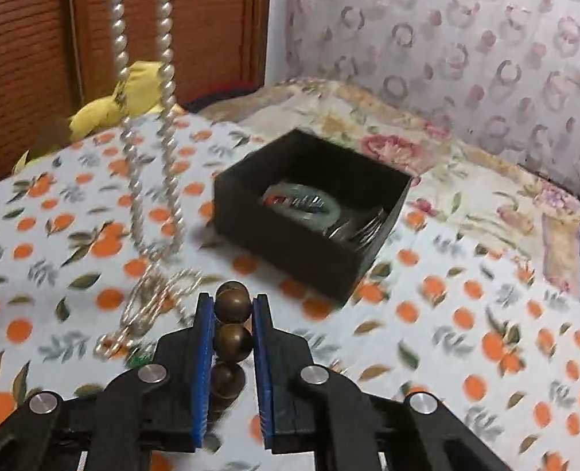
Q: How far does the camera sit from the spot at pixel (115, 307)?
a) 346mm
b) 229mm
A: b
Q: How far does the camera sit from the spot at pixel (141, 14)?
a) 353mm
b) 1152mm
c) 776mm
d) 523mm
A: c
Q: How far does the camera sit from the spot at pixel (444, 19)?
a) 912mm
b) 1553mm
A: b
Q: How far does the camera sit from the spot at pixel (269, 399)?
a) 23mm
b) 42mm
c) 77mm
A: c
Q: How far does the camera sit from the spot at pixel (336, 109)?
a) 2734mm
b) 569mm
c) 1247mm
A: c
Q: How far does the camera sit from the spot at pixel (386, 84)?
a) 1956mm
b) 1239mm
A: a
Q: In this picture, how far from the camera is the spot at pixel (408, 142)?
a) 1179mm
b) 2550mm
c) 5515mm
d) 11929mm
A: a
